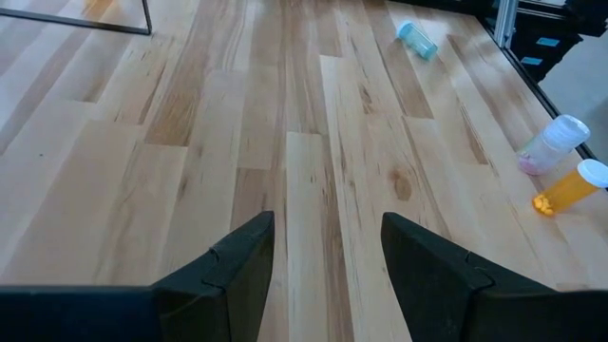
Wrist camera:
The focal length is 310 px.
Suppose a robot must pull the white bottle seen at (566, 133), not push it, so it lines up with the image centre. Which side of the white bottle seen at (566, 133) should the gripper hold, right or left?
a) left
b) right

a

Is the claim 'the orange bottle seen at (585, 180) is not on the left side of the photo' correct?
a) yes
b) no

a

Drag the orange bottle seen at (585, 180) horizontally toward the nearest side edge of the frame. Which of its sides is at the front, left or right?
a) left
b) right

b

